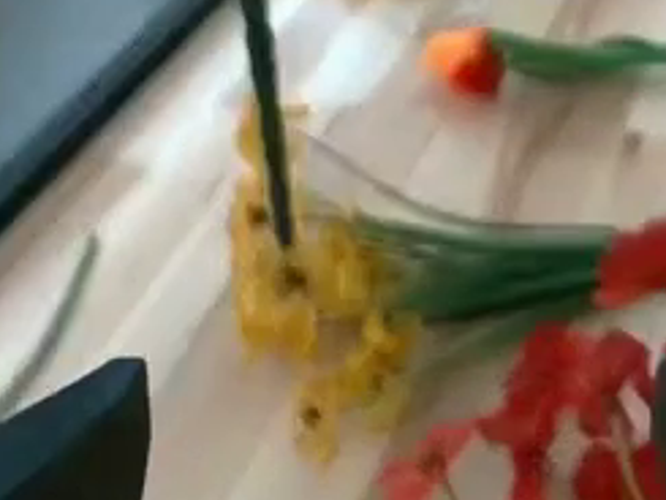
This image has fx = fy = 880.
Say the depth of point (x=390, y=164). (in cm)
Point (x=390, y=164) sits about 42 centimeters away.

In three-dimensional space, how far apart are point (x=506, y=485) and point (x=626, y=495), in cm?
5 centimeters or so.

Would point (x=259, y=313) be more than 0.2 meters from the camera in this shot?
yes

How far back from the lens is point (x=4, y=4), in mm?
I'd estimate 2689 millimeters.

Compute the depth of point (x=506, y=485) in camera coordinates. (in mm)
It's roughly 289 millimeters from the lens.

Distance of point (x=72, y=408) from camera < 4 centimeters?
no

